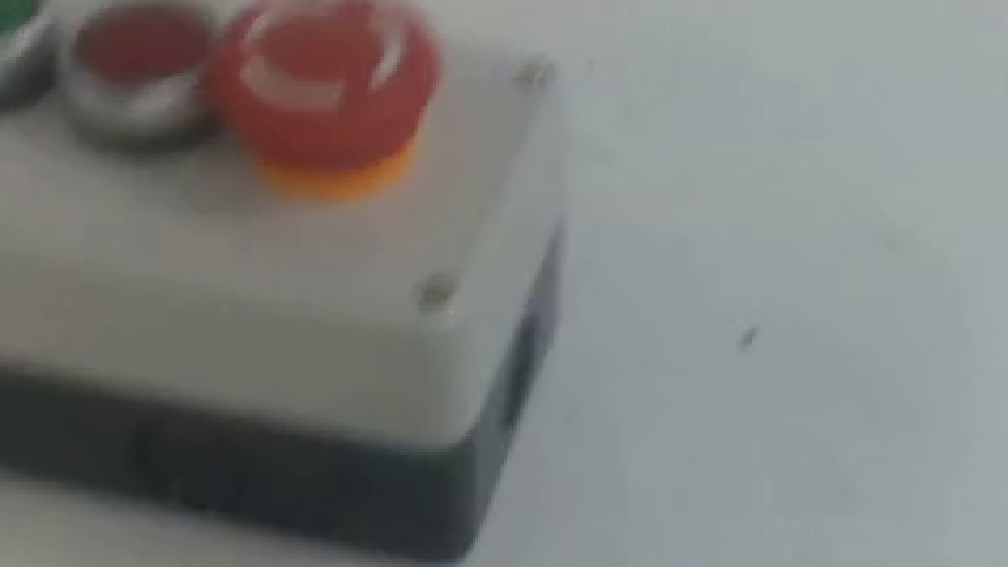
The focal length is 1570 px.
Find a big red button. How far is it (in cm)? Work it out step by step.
Position in the image: (322, 74)
Edges: (212, 89), (439, 73)
Size in pixels = √((439 - 212)² + (89 - 73)²) = 228 px
Actual size ≈ 3.8 cm
Depth = focal length × actual size / size in pixels = 1570 × 3.8 / 228 = 26.2 cm
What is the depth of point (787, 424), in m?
0.35
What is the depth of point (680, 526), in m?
0.33
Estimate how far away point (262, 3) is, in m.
0.28
